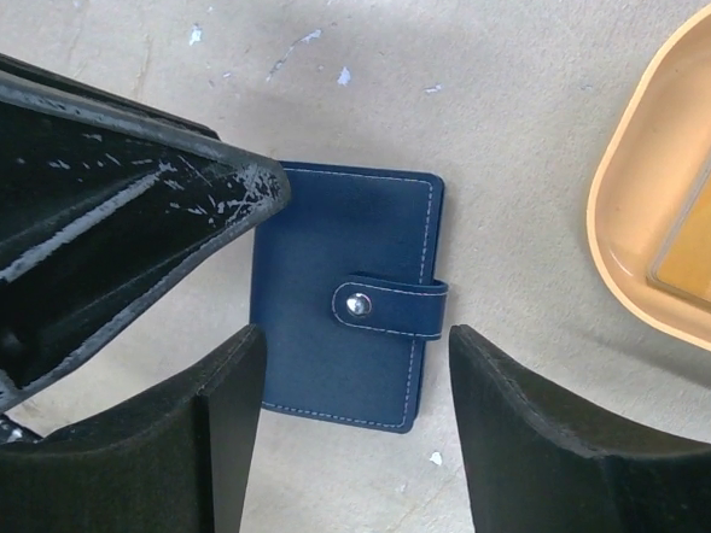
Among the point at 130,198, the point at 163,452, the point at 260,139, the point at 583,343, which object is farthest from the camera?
the point at 260,139

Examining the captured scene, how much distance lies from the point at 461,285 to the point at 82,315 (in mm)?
141

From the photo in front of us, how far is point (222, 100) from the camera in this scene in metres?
0.231

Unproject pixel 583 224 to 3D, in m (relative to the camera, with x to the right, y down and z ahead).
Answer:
(0.086, -0.016, 0.196)

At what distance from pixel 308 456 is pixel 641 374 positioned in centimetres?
14.6

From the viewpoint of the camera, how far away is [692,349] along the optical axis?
0.623 feet

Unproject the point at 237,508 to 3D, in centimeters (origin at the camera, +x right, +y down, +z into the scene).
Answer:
(-2.6, 5.4, 11.5)

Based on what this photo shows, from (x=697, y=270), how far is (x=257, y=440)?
0.195 meters

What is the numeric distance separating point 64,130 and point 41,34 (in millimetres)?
197

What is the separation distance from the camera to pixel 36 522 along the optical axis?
0.050 metres

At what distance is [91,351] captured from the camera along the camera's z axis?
0.369 ft

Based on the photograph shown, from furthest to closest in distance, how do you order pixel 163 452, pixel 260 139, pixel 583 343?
pixel 260 139
pixel 583 343
pixel 163 452

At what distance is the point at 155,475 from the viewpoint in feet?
0.229

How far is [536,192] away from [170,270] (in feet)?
0.452

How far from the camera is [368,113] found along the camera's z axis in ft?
0.702

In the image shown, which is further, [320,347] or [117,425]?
[320,347]

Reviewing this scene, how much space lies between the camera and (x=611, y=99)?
18.8cm

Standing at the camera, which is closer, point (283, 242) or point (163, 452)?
point (163, 452)

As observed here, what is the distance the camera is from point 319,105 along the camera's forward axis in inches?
8.63

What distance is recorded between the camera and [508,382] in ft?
0.322

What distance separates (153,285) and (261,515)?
0.175 metres

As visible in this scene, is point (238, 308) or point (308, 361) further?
point (238, 308)

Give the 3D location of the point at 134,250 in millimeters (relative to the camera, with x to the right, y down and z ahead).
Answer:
(-50, -4, 119)
